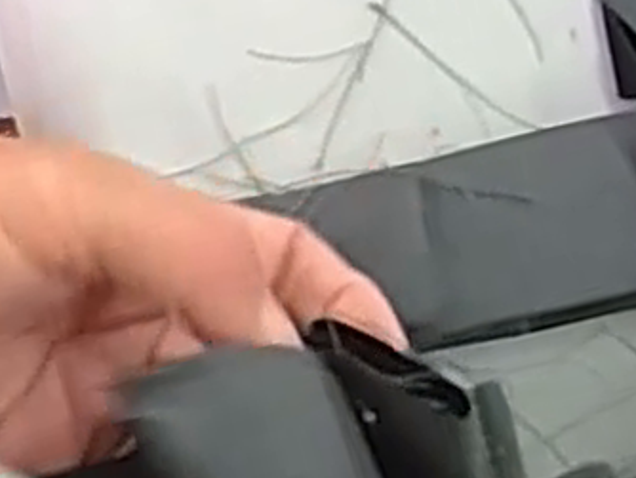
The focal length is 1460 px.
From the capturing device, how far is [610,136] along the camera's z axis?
0.332 meters

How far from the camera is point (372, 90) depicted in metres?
0.352

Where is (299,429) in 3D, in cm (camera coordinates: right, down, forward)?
(-0.3, 3.2, 24.8)

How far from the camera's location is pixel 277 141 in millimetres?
350

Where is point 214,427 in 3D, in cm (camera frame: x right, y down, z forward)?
(-1.7, 3.0, 23.8)

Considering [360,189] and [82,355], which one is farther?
[360,189]

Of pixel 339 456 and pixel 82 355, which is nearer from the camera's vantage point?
pixel 339 456

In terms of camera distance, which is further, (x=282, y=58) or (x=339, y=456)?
(x=282, y=58)

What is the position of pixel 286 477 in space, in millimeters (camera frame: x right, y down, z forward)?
(-5, 39, 242)

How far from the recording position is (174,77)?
1.163ft

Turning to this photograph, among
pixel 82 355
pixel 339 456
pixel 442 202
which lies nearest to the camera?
pixel 339 456

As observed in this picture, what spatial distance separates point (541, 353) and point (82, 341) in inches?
4.33

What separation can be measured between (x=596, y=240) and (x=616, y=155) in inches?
0.88

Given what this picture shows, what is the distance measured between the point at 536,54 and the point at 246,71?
71mm

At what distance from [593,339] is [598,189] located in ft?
0.126

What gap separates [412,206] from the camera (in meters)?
0.333

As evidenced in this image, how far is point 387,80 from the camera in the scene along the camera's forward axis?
1.158ft

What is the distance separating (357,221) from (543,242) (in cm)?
4.3

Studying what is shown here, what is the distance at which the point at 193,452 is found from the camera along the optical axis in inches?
9.24

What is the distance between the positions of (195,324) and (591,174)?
0.113 m

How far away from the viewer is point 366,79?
0.352 meters

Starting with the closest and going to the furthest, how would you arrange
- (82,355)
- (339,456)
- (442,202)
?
1. (339,456)
2. (82,355)
3. (442,202)

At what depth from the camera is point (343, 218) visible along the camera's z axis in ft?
1.096
